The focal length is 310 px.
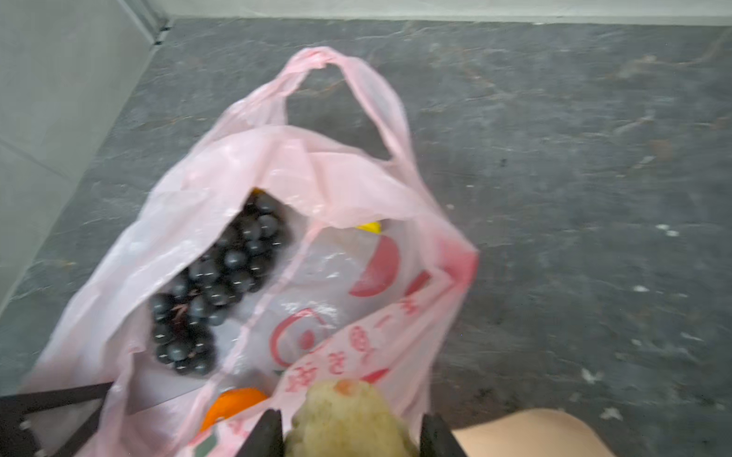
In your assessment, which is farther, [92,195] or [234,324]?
[92,195]

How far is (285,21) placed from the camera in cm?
44.4

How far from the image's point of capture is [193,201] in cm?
20.7

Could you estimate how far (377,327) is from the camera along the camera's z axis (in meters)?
0.189

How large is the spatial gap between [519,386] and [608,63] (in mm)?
305

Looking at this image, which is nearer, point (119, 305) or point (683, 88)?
point (119, 305)

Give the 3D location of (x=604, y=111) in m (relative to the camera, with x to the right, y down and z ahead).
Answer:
(0.221, -0.101, 0.307)

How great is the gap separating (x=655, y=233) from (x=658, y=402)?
0.120 meters

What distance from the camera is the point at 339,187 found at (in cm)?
19.8

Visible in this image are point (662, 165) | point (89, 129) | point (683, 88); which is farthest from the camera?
point (89, 129)

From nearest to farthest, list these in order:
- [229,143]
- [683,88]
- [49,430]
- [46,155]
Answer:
[229,143] → [49,430] → [683,88] → [46,155]

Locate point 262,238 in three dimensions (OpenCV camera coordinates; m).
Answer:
(-0.097, 0.009, 0.287)

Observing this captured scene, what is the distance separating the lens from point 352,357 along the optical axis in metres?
0.186

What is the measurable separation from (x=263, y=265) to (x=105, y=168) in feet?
0.968

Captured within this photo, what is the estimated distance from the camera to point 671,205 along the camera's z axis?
0.265m

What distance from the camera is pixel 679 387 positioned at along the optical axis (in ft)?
0.712

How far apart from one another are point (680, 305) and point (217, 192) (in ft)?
1.114

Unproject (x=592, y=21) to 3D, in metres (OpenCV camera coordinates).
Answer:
(0.236, -0.202, 0.350)

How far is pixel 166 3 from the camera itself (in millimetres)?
514

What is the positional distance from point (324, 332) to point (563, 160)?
261 mm

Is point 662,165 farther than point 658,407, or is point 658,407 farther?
point 662,165

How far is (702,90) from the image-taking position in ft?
0.980

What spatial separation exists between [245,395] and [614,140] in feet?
1.241
